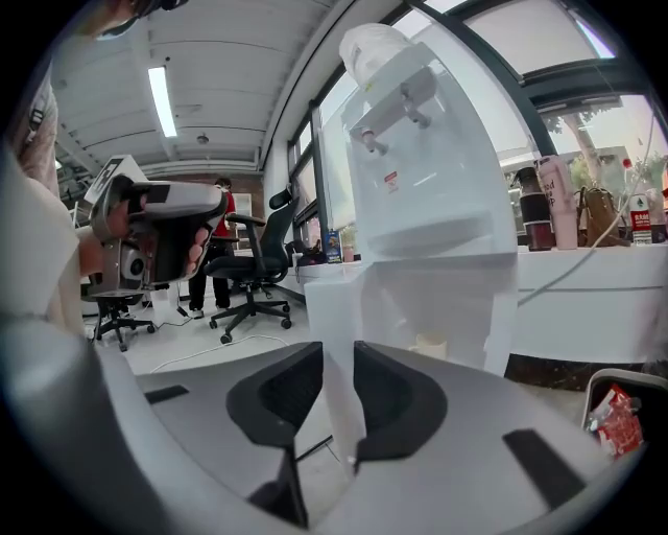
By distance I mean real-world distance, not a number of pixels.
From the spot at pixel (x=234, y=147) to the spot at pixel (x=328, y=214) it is 2.73 m.
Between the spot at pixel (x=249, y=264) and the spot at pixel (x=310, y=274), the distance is 0.55 m.
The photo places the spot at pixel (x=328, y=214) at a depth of 1.60 m.
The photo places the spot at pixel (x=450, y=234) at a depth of 0.19 m.
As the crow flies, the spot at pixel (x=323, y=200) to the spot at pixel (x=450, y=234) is 1.57 m.
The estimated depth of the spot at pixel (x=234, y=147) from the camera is 2.36 m.
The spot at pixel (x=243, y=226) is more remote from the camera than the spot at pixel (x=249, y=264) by 1.83 m.
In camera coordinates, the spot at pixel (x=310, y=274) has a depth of 1.35 m.
